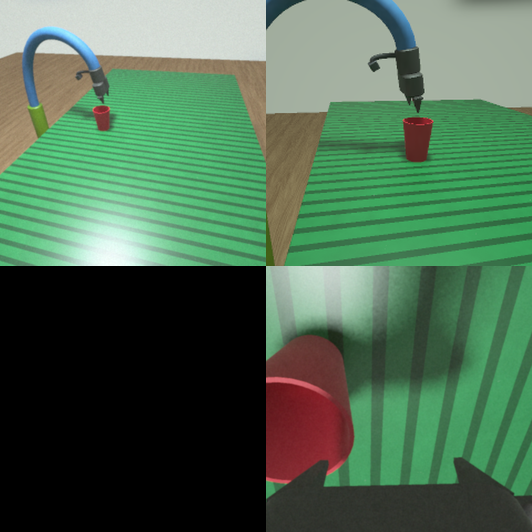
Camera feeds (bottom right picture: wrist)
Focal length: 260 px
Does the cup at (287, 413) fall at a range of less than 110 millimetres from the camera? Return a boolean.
False
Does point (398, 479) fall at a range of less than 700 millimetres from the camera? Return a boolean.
True
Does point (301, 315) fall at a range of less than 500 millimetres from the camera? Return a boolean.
True
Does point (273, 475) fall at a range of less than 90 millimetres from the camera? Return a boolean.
False
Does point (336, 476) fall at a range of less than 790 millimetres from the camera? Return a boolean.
True
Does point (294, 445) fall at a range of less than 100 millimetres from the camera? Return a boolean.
False
